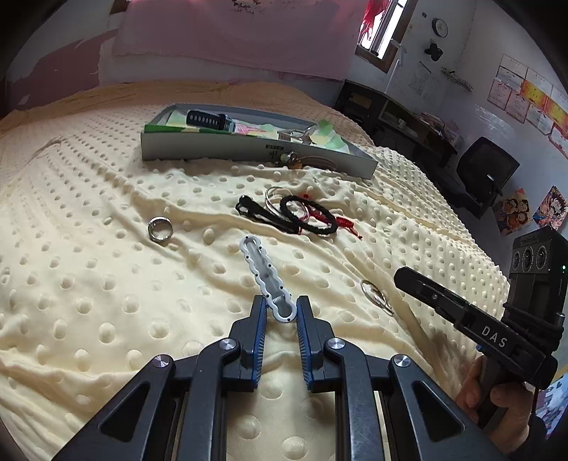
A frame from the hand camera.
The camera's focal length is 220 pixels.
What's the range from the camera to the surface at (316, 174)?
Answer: About 9.9 inches
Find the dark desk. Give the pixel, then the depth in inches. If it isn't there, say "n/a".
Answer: (398, 117), 39.8 inches
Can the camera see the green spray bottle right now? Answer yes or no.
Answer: No
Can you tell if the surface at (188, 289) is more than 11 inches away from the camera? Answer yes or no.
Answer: No
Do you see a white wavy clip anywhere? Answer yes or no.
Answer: Yes
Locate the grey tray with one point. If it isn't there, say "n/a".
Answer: (249, 151)
